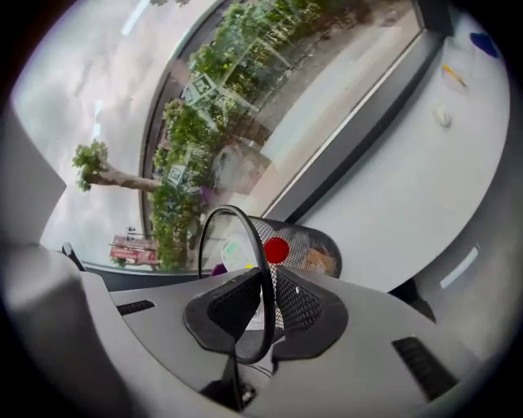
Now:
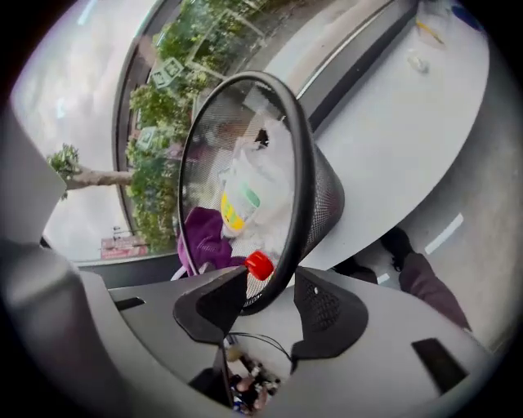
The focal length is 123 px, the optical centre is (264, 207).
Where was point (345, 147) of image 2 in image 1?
[355, 212]
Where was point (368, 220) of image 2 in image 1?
[365, 284]
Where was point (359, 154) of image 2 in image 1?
[367, 221]
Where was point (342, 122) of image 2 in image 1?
[356, 185]
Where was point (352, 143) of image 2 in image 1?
[363, 208]
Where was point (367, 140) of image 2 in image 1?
[377, 207]
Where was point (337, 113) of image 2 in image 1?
[353, 174]
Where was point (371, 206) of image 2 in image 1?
[370, 272]
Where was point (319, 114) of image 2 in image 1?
[334, 176]
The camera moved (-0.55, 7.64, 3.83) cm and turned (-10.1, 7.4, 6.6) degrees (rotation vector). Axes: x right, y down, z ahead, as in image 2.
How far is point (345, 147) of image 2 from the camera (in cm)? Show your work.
Same point in image 1: (355, 212)
Lens distortion: too large to triangulate
Depth by eye: about 23.0 cm
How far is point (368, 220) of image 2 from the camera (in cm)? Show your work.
Same point in image 1: (365, 284)
Lens distortion: too large to triangulate
Depth by eye: about 20.5 cm
